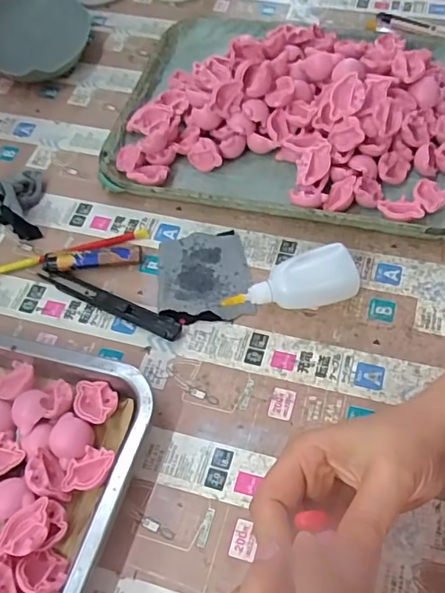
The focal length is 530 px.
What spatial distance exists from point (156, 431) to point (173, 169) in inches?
10.25

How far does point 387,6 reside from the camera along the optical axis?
25.17 inches

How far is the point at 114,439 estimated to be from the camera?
0.358m

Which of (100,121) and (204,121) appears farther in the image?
(100,121)

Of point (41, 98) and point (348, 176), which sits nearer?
point (348, 176)

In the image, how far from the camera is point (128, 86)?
59.4 centimetres

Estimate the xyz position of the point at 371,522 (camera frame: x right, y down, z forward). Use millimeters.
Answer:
(64, 98, 219)

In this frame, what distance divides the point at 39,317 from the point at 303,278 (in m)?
0.214

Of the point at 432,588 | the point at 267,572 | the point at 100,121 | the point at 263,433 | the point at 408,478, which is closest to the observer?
the point at 267,572

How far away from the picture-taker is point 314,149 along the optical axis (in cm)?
46.6

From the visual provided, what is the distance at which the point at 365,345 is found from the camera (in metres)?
0.395

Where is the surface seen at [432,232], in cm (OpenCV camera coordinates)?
(16.8, -5.0, 42.8)

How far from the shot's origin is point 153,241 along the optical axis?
1.543 ft

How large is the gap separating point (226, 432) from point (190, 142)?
279 millimetres

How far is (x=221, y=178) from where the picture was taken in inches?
19.71

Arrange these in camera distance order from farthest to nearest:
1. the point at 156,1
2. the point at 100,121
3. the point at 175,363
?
the point at 156,1, the point at 100,121, the point at 175,363

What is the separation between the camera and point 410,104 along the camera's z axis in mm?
474

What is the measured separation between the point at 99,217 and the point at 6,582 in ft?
1.014

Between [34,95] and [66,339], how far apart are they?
1.044ft

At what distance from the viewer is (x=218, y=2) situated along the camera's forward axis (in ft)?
2.198

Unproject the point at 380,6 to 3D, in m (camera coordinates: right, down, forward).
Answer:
(0.182, -0.331, 0.643)

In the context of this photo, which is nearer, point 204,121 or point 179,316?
point 179,316

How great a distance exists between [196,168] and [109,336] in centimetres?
18.8
